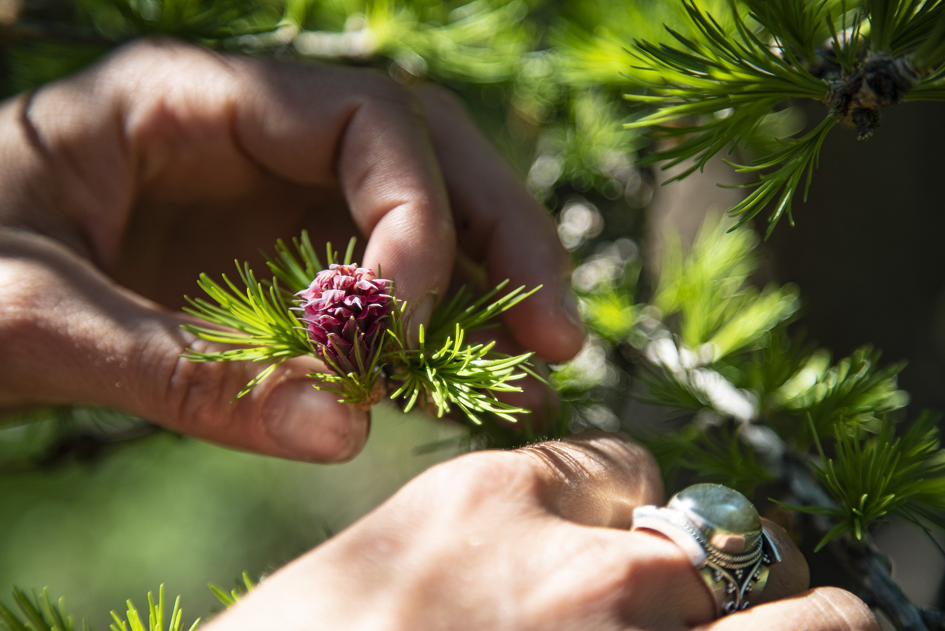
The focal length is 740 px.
From the lens, the silver ring at 716,541 is about 12.5 cm away.
In the real world, the longest dimension of the green gemstone on ring at 718,509 is about 1.6 cm.
